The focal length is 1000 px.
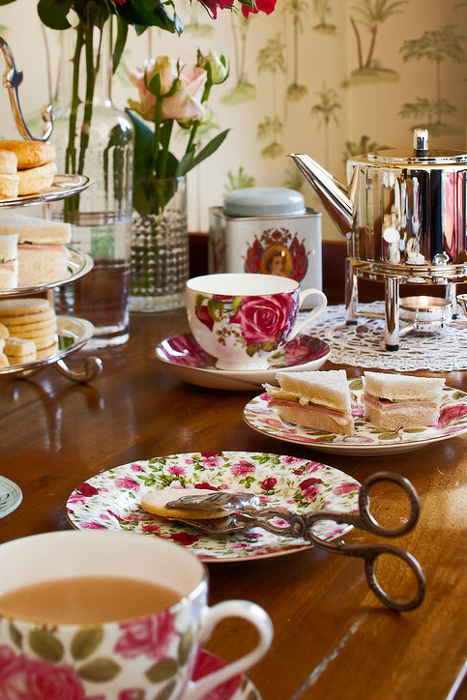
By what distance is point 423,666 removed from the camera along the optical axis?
52cm

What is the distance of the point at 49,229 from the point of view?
3.16 ft

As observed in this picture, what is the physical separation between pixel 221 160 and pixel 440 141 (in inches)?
29.9

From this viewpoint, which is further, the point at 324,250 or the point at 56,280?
the point at 324,250

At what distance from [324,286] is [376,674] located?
3.20ft

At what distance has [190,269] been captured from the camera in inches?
60.3

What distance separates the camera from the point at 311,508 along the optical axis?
2.25 ft

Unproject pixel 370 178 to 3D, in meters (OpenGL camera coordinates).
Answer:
(0.15, 0.19, -1.12)

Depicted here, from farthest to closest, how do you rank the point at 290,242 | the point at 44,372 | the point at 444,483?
the point at 290,242 → the point at 44,372 → the point at 444,483

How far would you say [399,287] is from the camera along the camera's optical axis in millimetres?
1332

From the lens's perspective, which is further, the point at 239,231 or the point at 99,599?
the point at 239,231

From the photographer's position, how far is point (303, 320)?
3.59ft

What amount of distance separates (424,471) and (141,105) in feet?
2.21

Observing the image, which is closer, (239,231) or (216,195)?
(239,231)

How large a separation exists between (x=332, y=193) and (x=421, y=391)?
425 mm

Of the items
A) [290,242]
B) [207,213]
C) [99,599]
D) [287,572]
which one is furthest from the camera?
[207,213]

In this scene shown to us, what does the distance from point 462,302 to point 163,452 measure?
1.36ft

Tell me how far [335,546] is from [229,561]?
0.21 feet

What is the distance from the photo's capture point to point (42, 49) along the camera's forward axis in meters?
1.38

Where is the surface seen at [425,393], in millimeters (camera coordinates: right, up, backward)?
(163, -37, -845)

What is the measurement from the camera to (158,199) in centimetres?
129

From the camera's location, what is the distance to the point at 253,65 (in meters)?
2.04

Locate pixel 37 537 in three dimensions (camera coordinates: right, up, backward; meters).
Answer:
(-0.09, -0.09, -0.47)
